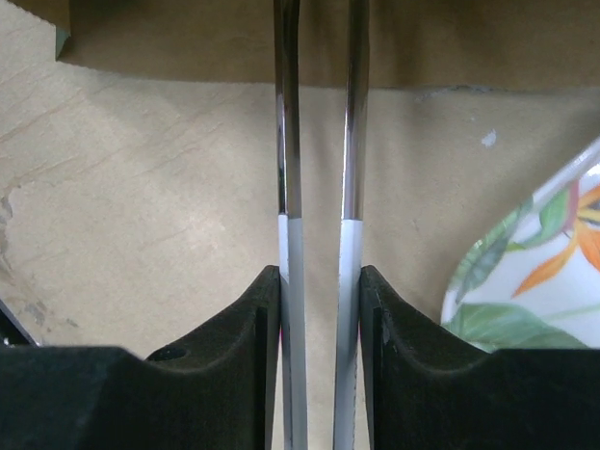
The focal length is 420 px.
Which is at less depth: the point at column 85, row 231 or the point at column 549, row 183?
Answer: point at column 549, row 183
What's the camera depth reading for the point at column 490, row 217 in inches? Leave out the unit.
Answer: 6.7
Range to the point at column 542, row 311 in inches? Leave out the unit.
Answer: 6.5
What's the distance from my viewpoint to the point at column 26, row 267 in inches? Leave out the unit.
Answer: 8.6
Work out how much farther the point at column 571, row 266 lies from the camera than the point at column 351, row 307 does. Use inches. Leave out the unit.
Answer: 1.0
Compute the norm of the vector from the point at column 542, row 311 to the point at column 490, row 217. Use inches. Leave out the unit.
Answer: 1.8
